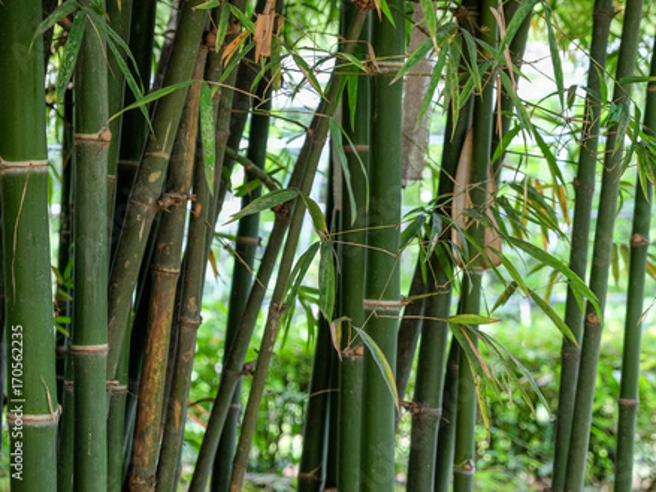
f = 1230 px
width of the bamboo leaf @ (208, 135)? Answer in a sentence.
Answer:
The width across the bamboo leaf @ (208, 135) works out to 0.02m.
What does the bamboo leaf @ (208, 135) measure lengthwise? Answer in a sentence.
Answer:
The longest side of the bamboo leaf @ (208, 135) is approximately 0.18m.
Could you estimate how far the bamboo leaf @ (208, 135) is from the camera? Answer in a sentence.
Answer:
The depth at the bamboo leaf @ (208, 135) is 2.01m.
